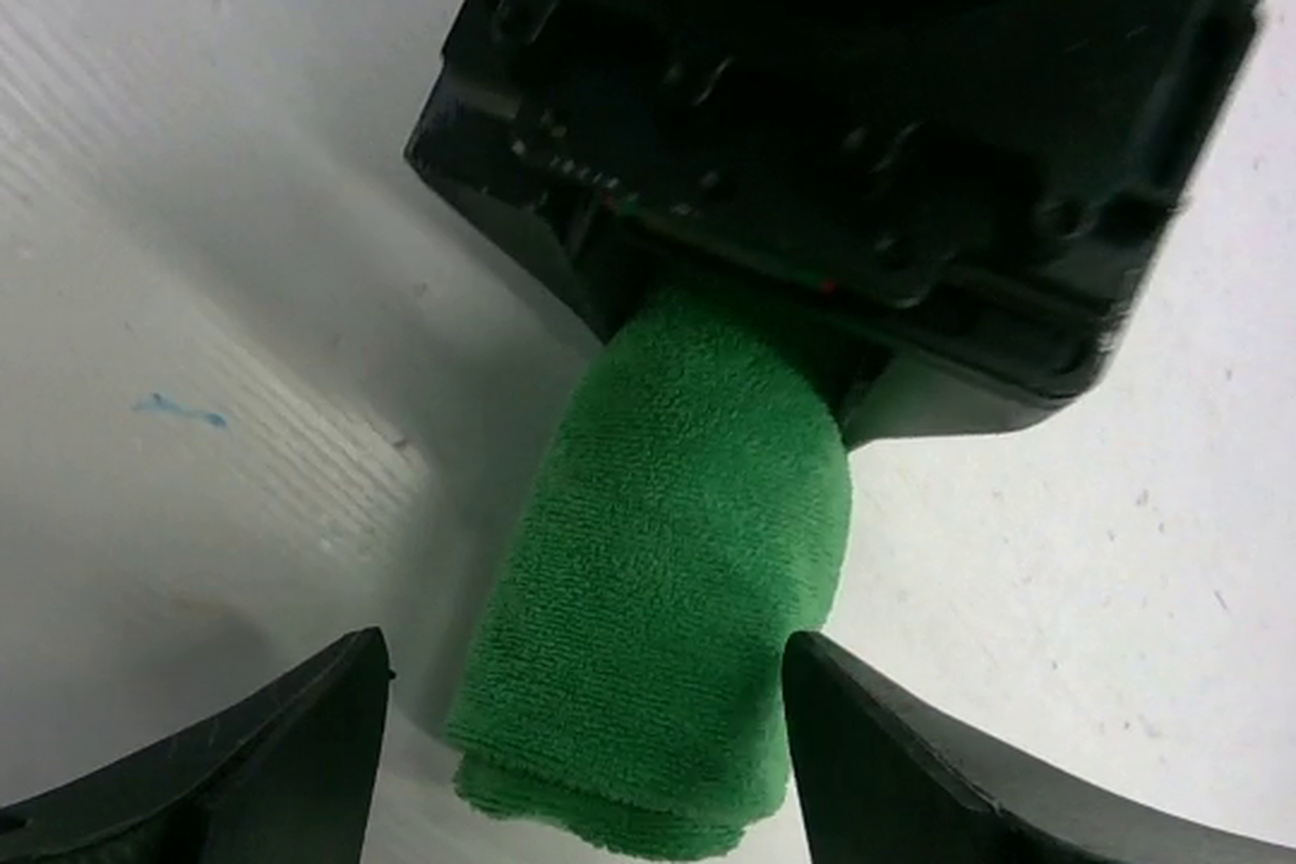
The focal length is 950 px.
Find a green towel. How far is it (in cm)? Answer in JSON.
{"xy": [678, 546], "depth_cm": 15.2}
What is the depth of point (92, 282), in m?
0.167
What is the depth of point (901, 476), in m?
0.262
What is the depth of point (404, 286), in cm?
19.3
